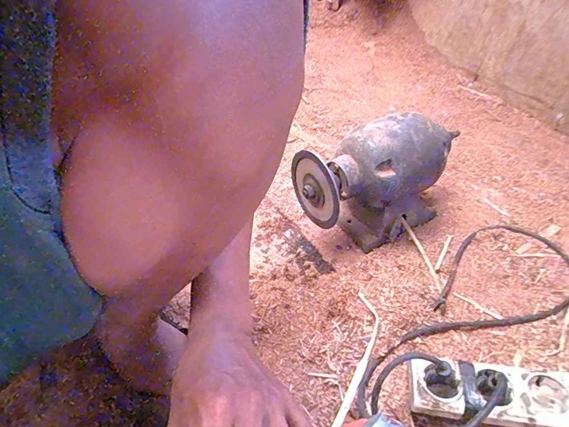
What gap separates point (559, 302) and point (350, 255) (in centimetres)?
31.7

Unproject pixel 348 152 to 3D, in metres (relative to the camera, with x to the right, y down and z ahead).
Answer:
(0.100, -0.096, 0.571)

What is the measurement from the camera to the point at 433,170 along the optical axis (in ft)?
1.81

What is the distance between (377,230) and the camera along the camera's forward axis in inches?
24.79

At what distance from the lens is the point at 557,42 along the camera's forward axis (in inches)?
37.73

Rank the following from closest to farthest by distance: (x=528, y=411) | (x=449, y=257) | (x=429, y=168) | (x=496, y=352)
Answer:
(x=528, y=411), (x=496, y=352), (x=429, y=168), (x=449, y=257)

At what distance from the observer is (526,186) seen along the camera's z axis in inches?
31.33

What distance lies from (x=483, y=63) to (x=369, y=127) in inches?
34.56

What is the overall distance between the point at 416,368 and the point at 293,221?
346mm

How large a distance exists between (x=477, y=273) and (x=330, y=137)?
1.618ft

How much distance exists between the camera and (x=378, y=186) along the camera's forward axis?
547mm

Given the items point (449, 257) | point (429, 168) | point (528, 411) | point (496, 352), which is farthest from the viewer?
point (449, 257)

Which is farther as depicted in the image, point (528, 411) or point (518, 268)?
point (518, 268)

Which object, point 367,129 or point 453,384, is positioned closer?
point 453,384

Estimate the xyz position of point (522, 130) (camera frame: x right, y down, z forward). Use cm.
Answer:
(66.7, -23.4, 101.6)

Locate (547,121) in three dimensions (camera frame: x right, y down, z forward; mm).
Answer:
(740, -259, 1017)

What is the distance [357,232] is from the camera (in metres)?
0.66

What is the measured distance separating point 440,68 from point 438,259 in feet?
3.12

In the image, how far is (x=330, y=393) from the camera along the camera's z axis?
1.457 ft

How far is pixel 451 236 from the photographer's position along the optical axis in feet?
2.17

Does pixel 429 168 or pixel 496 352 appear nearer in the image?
pixel 496 352

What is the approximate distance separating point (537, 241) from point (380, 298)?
32.2 centimetres

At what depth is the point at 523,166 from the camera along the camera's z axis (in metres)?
0.86
